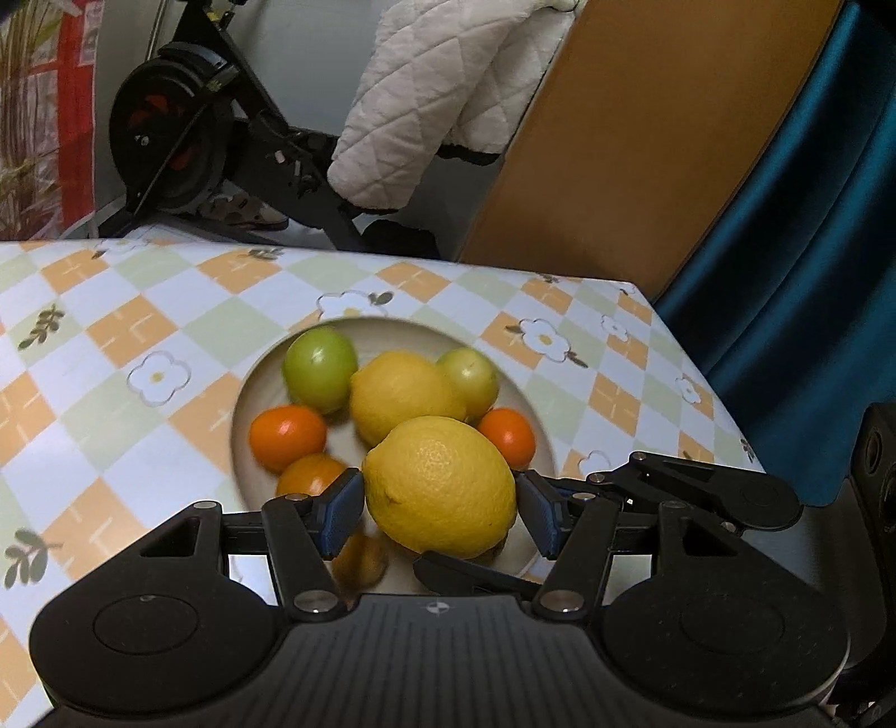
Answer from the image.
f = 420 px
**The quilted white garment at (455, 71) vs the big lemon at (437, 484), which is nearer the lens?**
big lemon

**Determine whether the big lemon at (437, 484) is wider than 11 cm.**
no

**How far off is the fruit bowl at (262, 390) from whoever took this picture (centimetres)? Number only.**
22.6

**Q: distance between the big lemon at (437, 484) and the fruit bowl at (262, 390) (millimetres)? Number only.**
135

